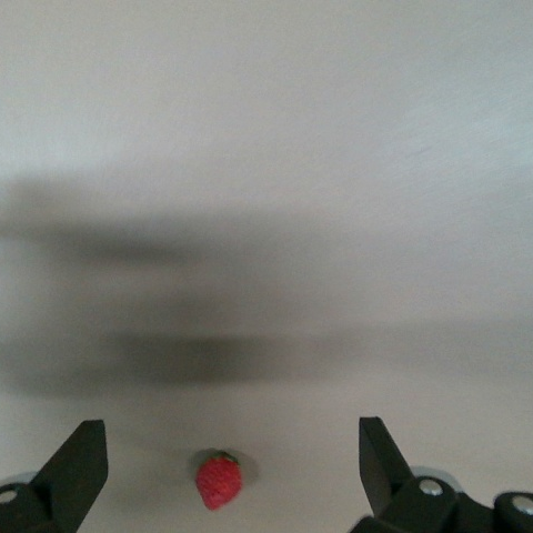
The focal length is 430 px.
(1) how far is the strawberry away from the gripper tips
Solution: About 160 mm.
